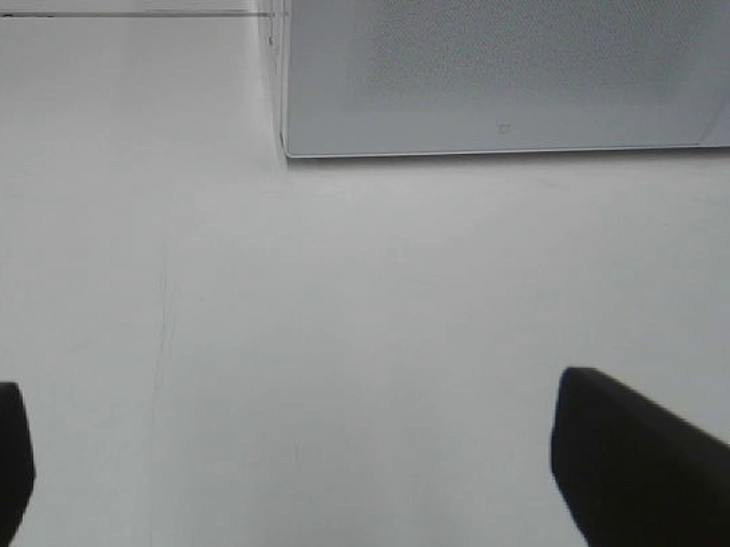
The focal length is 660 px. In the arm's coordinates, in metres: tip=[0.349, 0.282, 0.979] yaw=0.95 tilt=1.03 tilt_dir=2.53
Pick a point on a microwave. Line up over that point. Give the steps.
Microwave: at (396, 62)
Where the gripper would land: below the image
Offset right in the image ≈ 0.075 m
Offset up in the image ≈ 0.373 m
Image right, in the arm's axes = (cos(yaw), sin(yaw)) = (cos(0.95), sin(0.95)) = (0.582, 0.813)
Image up, in the arm's axes = (-sin(yaw), cos(yaw)) = (-0.813, 0.582)
Move = offset right · image right + offset up · image up = 0.075 · (0.582, 0.813) + 0.373 · (-0.813, 0.582) = (-0.260, 0.278) m
New position = tip + move = (0.349, 0.282) + (-0.260, 0.278) = (0.089, 0.560) m
Length of the move = √((-0.260)² + 0.278²) = 0.381 m
Lined up before moving (within 0.02 m)? 0.381 ≥ 0.02, so no
